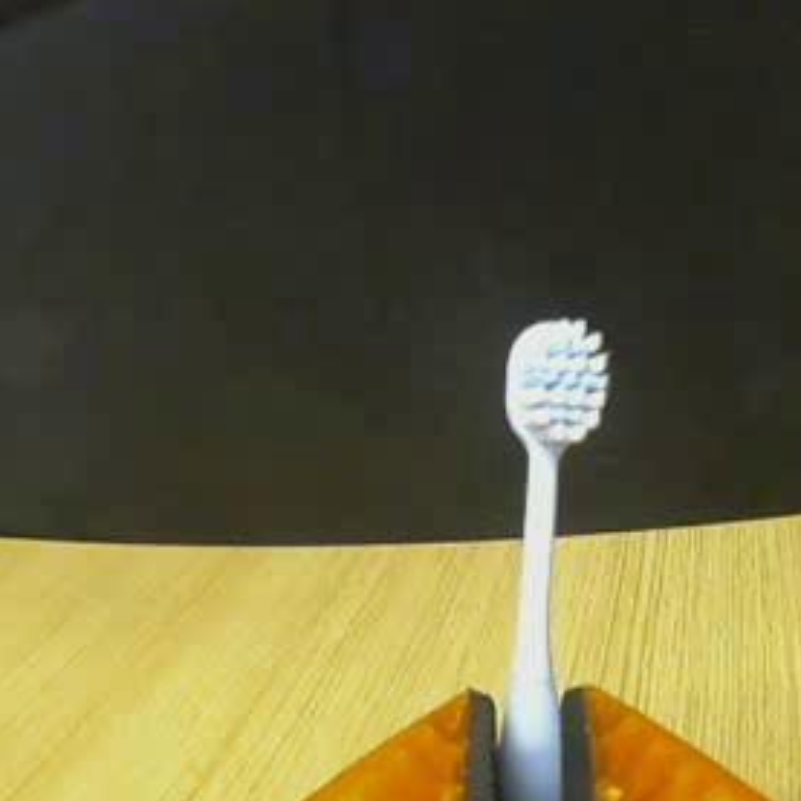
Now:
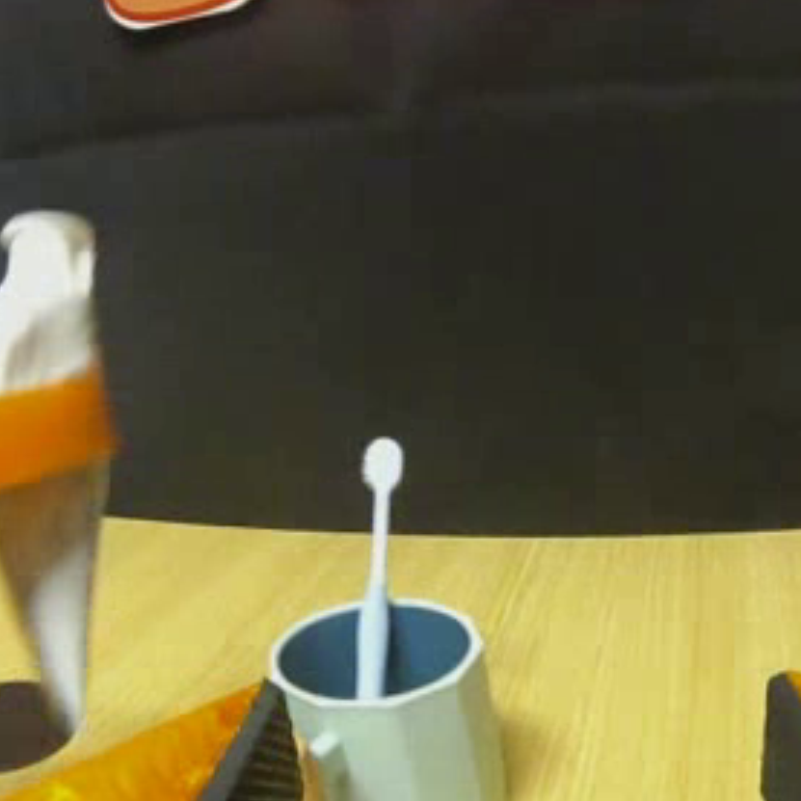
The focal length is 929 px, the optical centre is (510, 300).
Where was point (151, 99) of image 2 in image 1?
out of view
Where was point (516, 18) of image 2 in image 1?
out of view
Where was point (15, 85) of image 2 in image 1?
out of view
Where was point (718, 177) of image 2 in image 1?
out of view
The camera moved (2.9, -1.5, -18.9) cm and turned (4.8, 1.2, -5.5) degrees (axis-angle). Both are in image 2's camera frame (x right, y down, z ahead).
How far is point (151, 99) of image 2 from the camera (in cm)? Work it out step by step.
Same point in image 1: out of view, so can't triangulate
Depth ≈ 53.0 cm
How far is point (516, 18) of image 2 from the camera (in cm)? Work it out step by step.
Same point in image 1: out of view, so can't triangulate
Depth ≈ 46.2 cm
